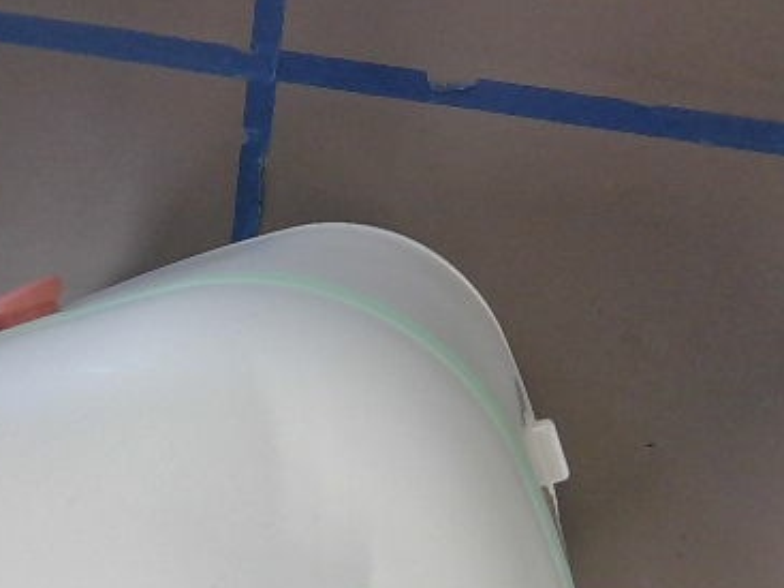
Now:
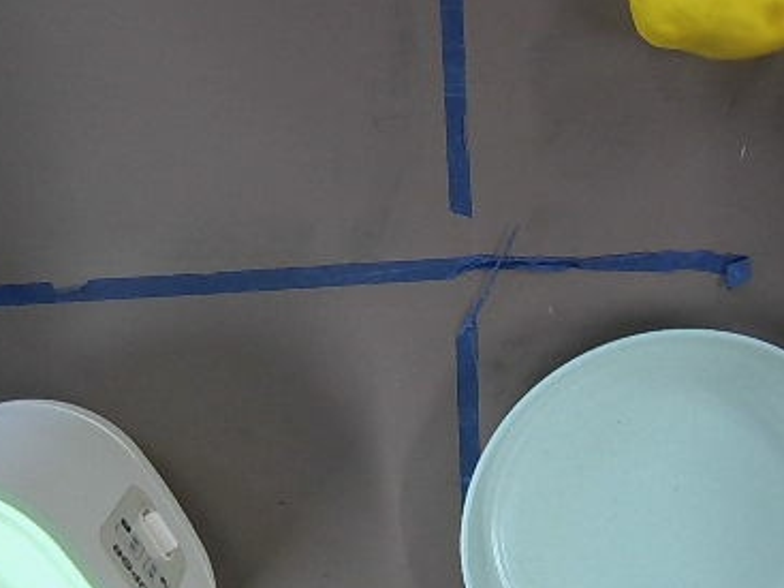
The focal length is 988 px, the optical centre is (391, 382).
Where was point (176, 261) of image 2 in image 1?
[608, 78]
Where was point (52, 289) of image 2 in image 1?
[424, 82]
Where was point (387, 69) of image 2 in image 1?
out of view
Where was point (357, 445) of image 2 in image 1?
[780, 392]
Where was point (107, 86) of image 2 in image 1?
out of view
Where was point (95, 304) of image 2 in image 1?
[478, 115]
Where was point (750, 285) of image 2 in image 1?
out of view
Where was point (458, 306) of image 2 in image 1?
out of view
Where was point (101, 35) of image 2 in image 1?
out of view
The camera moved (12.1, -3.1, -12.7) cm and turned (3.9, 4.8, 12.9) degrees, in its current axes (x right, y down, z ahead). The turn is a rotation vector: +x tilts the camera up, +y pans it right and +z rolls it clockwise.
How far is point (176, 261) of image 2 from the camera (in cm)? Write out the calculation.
In image 1: (608, 78)
Lens distortion: small
With the camera's turn undone = (608, 78) rotated by (-3.9, -4.8, -12.9) degrees = (457, 123)
Parallax in x = 457 - 176 = 281 px
Pixels from centre = 457 - 391 = 66 px
Depth = (focal length * move right - pixels from centre * move ahead) / parallax = (988 * 12.1 - 66 * (-12.7)) / 281 = (11954.8 - (-838.2)) / 281 = 12793 / 281 = 45.5 cm
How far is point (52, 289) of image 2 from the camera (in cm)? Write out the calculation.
In image 1: (424, 82)
Lens distortion: small
With the camera's turn undone = (424, 82) rotated by (-3.9, -4.8, -12.9) degrees = (283, 162)
Parallax in x = 283 - 52 = 231 px
Pixels from centre = 283 - 391 = -108 px
Depth = (focal length * move right - pixels from centre * move ahead) / parallax = (988 * 12.1 - (-108) * (-12.7)) / 231 = (11954.8 - 1371.6) / 231 = 10583.2 / 231 = 45.8 cm
